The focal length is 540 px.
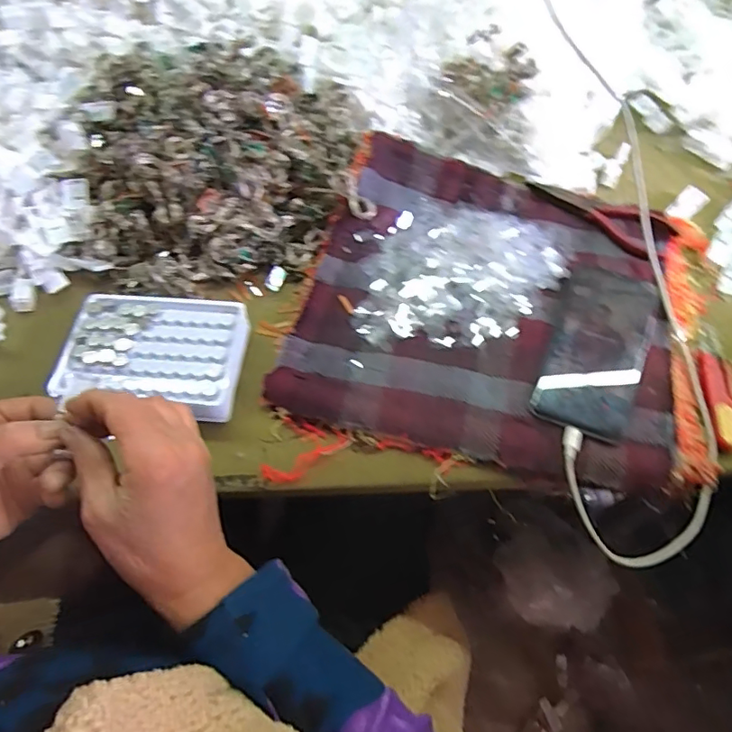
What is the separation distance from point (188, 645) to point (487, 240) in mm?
380

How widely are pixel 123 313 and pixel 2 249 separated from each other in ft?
0.47

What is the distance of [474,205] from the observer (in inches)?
19.83

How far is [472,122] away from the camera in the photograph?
55.4 cm

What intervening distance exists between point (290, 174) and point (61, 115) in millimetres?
228

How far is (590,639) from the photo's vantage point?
983mm

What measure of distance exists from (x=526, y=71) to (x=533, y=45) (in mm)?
25

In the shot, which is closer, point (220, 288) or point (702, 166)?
point (220, 288)

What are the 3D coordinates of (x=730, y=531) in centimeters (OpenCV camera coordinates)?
(59.3, 26.9, 84.4)

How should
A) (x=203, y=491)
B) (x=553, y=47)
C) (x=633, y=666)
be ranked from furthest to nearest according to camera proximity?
(x=633, y=666) → (x=553, y=47) → (x=203, y=491)

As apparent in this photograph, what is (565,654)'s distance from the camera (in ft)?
3.24

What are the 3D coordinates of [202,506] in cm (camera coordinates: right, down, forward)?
(-9.3, 8.0, 31.4)

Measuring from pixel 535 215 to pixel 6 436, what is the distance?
45.9 centimetres

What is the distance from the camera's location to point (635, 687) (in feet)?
3.09

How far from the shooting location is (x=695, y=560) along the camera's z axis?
0.88 m

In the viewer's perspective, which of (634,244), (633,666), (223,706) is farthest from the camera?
(633,666)

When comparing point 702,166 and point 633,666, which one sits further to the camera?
point 633,666

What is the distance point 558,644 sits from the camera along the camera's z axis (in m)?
1.00

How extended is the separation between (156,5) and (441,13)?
12.71 inches

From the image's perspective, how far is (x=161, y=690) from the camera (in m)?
0.26

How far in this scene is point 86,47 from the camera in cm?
61.6

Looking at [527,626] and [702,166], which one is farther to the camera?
[527,626]

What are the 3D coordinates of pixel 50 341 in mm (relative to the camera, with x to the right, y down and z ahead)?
(-270, -22, 481)
